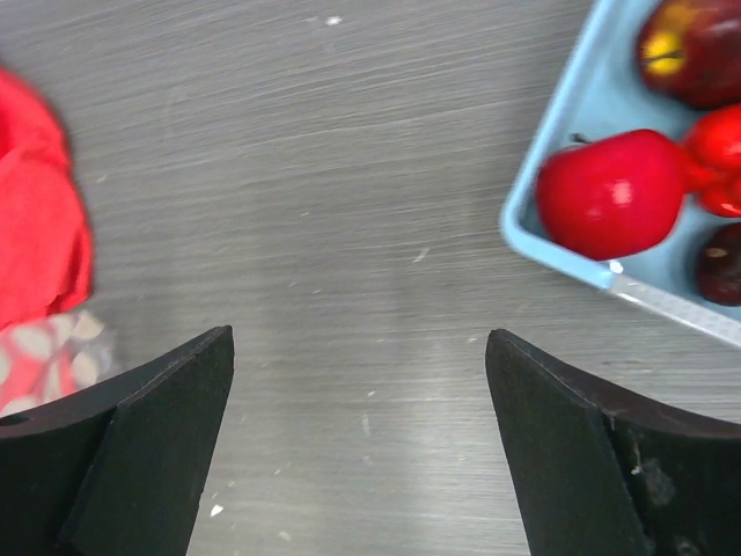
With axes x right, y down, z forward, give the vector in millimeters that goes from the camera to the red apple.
(132, -49, 243)
